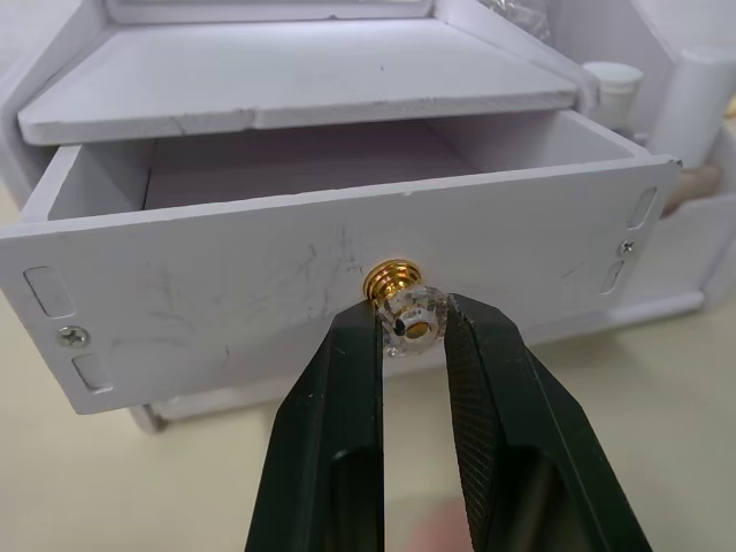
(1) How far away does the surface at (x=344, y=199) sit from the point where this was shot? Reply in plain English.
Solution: Maybe 3.4 inches.
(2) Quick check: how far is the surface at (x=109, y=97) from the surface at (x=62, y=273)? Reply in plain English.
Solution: Approximately 2.6 inches.
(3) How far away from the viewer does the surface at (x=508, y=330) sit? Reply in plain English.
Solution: 3.1 inches, roughly.
